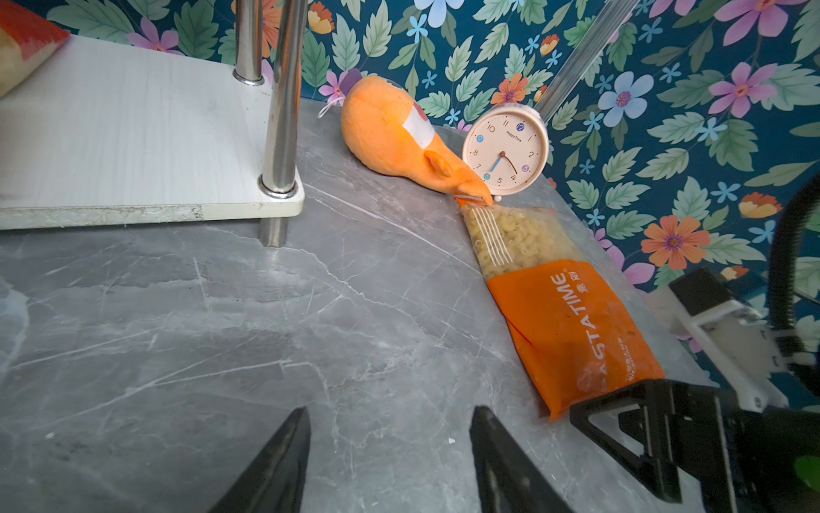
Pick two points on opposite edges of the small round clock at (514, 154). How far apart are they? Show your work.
Physical size ≈ 12.2 cm
Endpoints: (483, 115), (535, 179)
Apparent size = √((535 - 483)² + (179 - 115)²) = 82 px
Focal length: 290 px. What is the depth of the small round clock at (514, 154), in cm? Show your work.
Depth = focal length · physical size / apparent size = 290 · 12.2 / 82 = 43.1 cm
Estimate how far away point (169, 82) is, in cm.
26.2
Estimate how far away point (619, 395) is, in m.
0.21
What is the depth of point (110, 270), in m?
0.22
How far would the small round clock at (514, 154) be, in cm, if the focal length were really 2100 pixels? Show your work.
Depth = focal length · physical size / apparent size = 2100 · 12.2 / 82 = 312.4 cm
